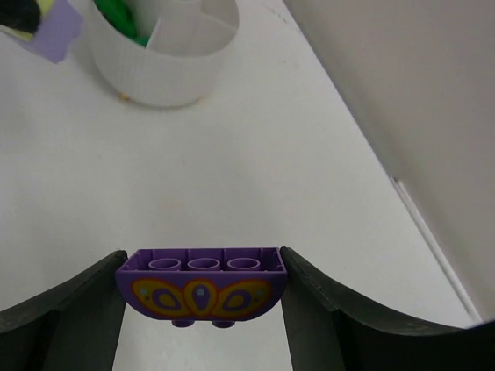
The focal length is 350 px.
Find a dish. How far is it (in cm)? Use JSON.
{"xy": [163, 74], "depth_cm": 32.8}
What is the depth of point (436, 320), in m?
0.424
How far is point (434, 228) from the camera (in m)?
0.482
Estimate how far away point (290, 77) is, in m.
0.485
